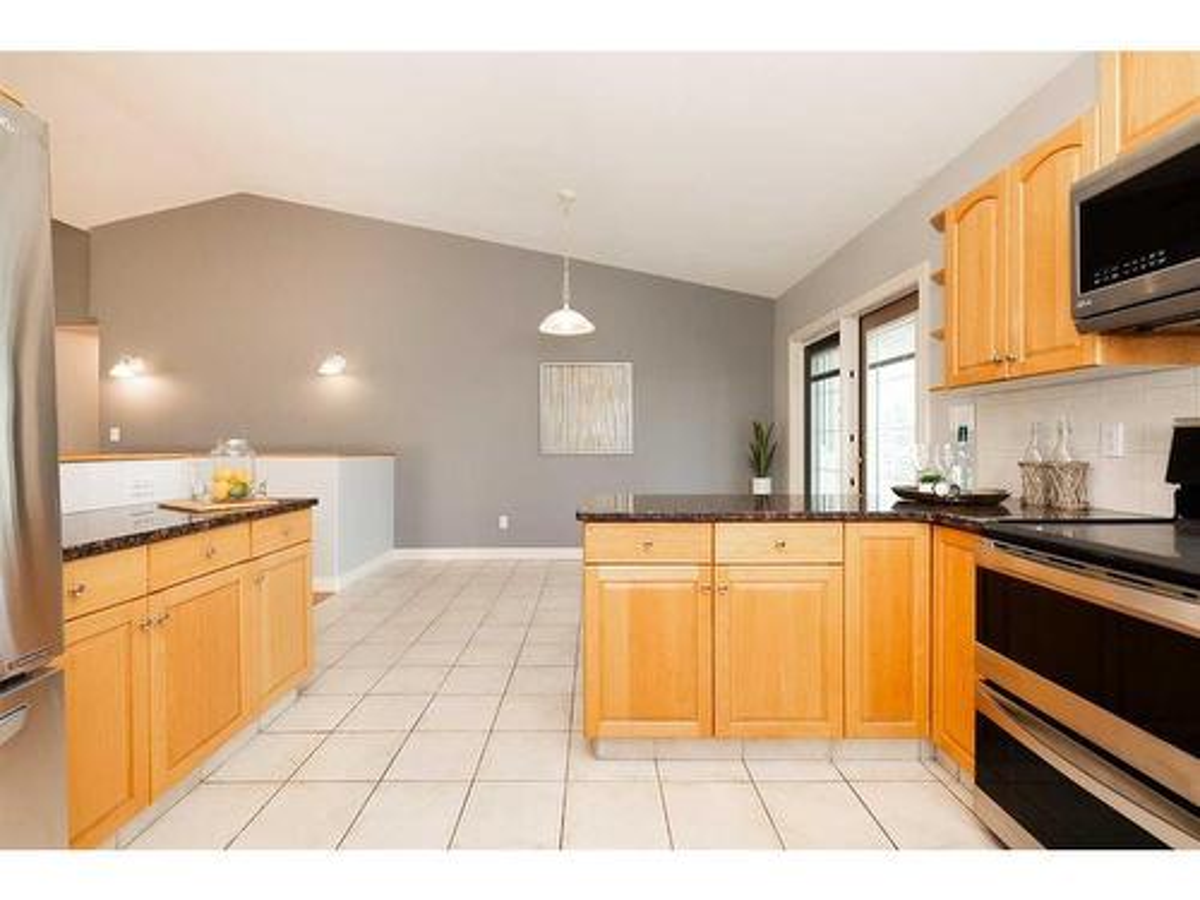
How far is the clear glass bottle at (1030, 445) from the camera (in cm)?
245.4
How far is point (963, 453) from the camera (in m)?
2.980
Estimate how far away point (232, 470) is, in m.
2.682
